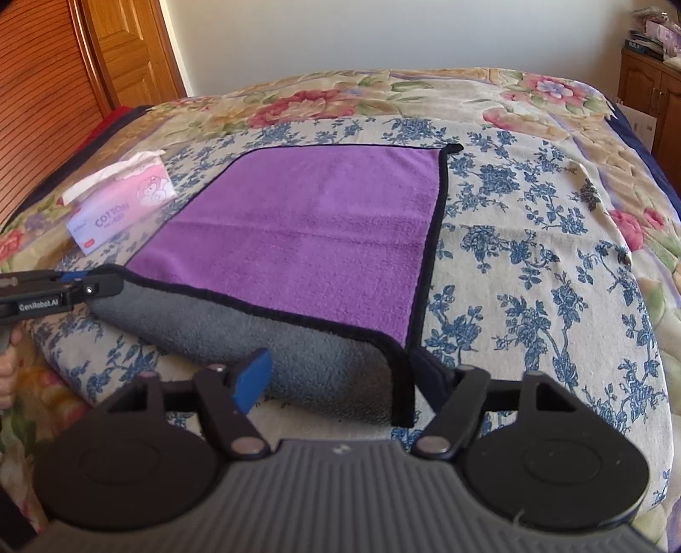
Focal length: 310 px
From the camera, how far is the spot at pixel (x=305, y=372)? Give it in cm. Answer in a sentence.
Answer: Along the camera's viewing axis, the spot at pixel (x=305, y=372) is 16.0 centimeters out.
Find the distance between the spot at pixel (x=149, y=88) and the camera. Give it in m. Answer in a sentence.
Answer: In camera coordinates, the spot at pixel (x=149, y=88) has a depth of 1.335 meters.
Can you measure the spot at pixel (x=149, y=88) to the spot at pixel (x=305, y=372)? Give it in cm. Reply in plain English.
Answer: Straight-line distance, the spot at pixel (x=149, y=88) to the spot at pixel (x=305, y=372): 199.2 centimeters.
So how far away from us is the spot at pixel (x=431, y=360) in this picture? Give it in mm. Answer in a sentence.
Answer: From where the picture was taken, the spot at pixel (x=431, y=360) is about 111 millimeters away.
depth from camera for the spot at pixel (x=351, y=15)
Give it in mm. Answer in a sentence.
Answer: Looking through the camera, the spot at pixel (x=351, y=15) is about 1155 millimeters away.
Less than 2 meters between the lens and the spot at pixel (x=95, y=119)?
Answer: Yes.
